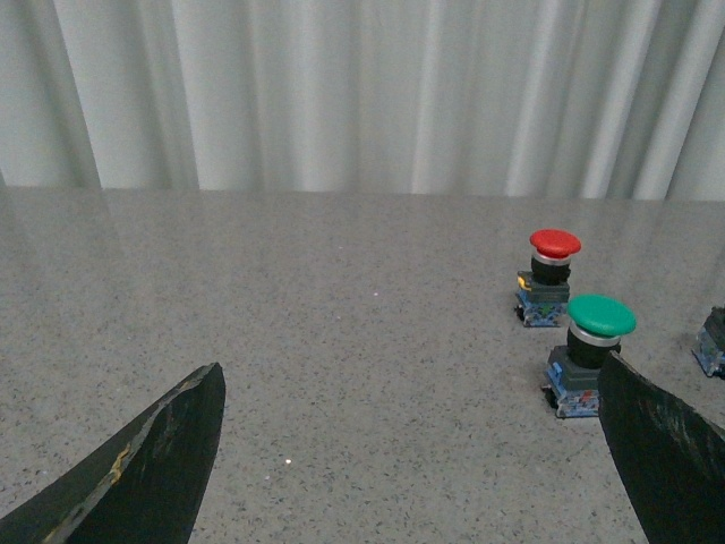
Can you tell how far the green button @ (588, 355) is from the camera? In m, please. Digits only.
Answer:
0.269
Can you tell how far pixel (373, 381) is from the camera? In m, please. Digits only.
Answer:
0.320
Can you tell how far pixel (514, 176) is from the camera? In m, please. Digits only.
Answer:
0.670
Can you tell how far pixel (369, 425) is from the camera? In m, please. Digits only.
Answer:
0.284
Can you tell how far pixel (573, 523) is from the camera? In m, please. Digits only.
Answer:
0.229
